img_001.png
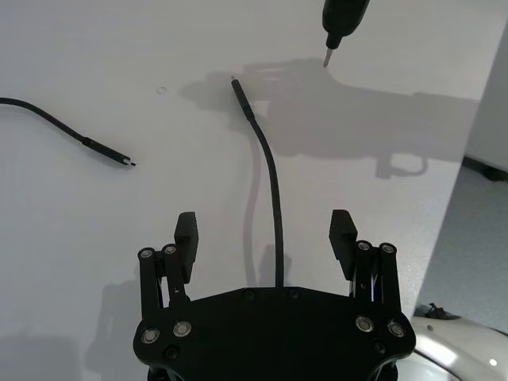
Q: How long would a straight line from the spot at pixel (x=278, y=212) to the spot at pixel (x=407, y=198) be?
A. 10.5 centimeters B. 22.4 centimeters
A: A. 10.5 centimeters
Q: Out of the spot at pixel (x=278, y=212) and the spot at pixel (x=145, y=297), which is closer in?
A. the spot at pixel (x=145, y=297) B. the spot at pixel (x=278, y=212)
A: A. the spot at pixel (x=145, y=297)
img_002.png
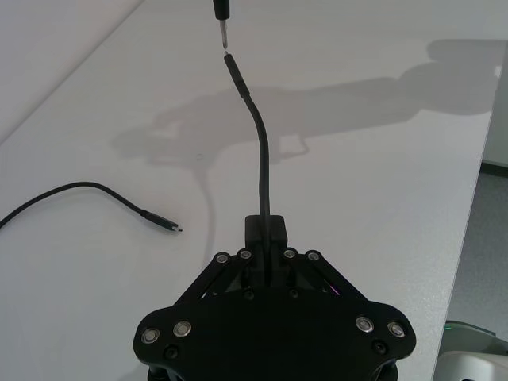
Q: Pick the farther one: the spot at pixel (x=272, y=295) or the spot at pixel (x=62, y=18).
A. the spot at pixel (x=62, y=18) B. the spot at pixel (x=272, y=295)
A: A. the spot at pixel (x=62, y=18)
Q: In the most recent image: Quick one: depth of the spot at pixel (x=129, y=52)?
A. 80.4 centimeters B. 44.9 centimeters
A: B. 44.9 centimeters
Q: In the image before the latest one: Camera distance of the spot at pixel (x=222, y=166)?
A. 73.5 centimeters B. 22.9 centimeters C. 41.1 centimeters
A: B. 22.9 centimeters
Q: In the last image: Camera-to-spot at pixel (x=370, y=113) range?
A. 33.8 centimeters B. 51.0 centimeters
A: A. 33.8 centimeters
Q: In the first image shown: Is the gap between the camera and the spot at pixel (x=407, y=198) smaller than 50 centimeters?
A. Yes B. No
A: A. Yes
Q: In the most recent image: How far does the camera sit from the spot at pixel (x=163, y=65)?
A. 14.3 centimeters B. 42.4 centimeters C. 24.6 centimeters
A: B. 42.4 centimeters
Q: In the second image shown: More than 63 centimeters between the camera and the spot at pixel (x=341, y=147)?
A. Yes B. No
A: B. No
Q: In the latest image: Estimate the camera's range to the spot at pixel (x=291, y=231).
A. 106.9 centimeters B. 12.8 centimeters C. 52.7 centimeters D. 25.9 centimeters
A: D. 25.9 centimeters
